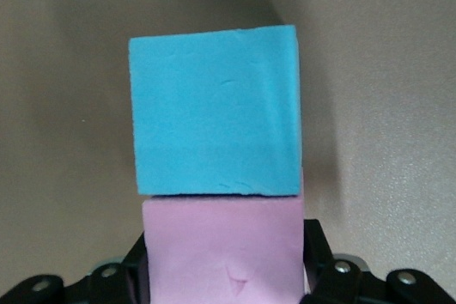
**Question:** In the wrist view, how should the gripper be shifted to sit in line with the blue block near [215, 94]? Roughly is fine. Reply in plain English.
**Answer:** 0 centimeters to the left and 7 centimeters up, then it's aligned.

**Question:** distance from camera to the pink block near [225, 255]? Roughly is fine. Reply in plain English.
**Answer:** That's 12 centimeters.

